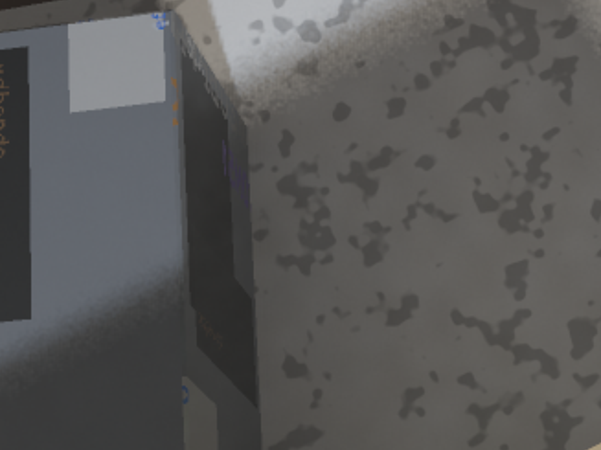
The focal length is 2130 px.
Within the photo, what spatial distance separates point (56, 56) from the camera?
42.6cm

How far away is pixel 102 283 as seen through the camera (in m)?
0.41

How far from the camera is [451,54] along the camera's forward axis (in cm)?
48.8

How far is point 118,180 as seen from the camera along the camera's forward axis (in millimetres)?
416
